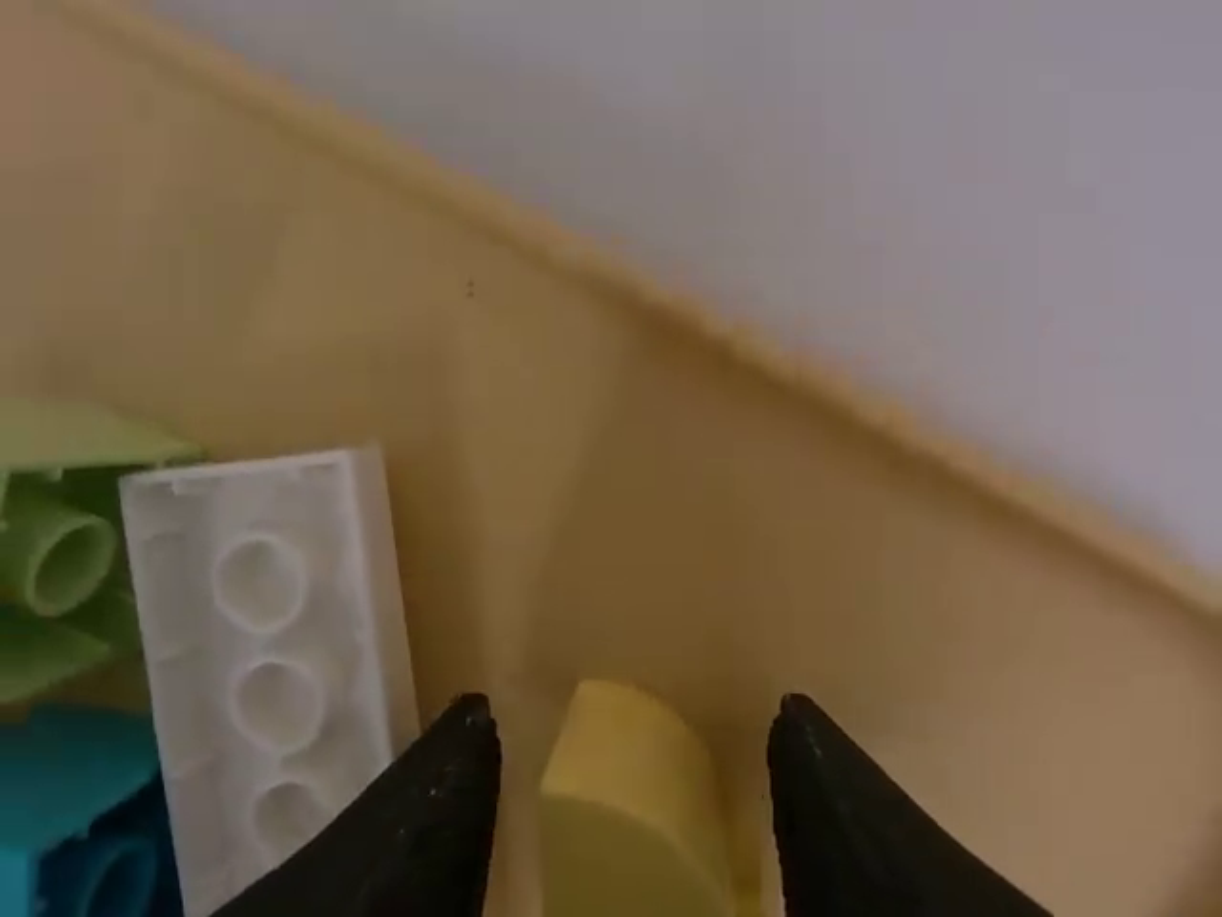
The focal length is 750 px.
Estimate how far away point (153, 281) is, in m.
0.106
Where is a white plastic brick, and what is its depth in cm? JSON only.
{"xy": [277, 650], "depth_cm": 9.4}
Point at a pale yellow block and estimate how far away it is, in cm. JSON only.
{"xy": [629, 805], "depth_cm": 7.5}
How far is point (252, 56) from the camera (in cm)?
10.2
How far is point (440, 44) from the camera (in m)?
0.100
